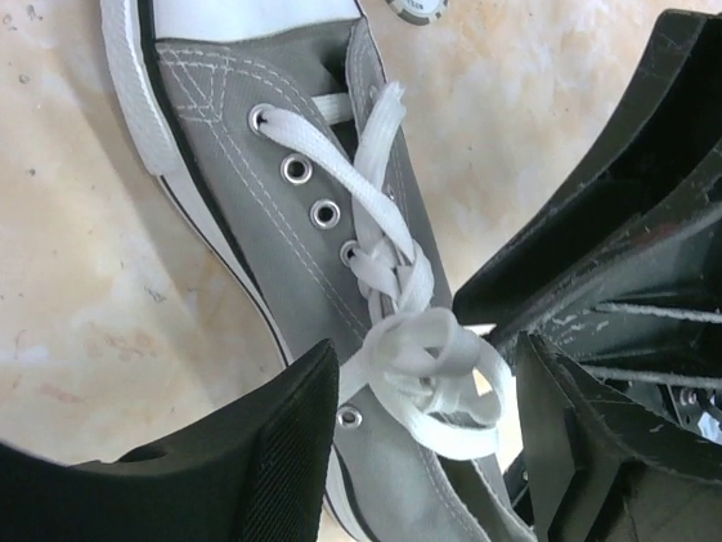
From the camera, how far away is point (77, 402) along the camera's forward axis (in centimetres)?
17.9

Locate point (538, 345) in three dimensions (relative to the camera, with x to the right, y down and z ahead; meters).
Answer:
(0.044, 0.019, 0.133)

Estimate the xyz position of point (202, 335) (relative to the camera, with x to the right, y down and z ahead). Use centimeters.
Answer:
(-5.4, 2.2, 20.0)

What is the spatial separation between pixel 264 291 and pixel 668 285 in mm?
121

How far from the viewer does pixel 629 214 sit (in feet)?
0.570

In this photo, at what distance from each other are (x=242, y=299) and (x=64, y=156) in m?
0.070

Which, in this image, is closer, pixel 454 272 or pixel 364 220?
pixel 364 220

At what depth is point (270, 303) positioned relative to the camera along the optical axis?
17.6cm

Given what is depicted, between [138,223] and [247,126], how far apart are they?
0.053 metres

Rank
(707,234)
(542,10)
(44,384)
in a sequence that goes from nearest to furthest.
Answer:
(707,234), (44,384), (542,10)

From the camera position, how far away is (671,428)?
0.083 m

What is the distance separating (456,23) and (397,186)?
0.393 ft

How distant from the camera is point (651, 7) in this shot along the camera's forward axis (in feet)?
1.200

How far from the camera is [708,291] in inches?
6.19

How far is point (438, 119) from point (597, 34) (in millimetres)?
152

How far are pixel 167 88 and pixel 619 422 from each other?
14.1 cm

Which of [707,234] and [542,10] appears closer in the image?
[707,234]

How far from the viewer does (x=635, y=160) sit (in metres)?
0.166

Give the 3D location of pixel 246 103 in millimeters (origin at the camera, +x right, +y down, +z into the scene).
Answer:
(-31, -46, 160)

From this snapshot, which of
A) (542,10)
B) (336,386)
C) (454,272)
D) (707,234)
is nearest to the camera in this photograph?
(336,386)

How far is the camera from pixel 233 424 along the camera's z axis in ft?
0.288

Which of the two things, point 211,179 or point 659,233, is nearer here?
point 659,233

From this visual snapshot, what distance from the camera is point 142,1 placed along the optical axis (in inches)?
6.14
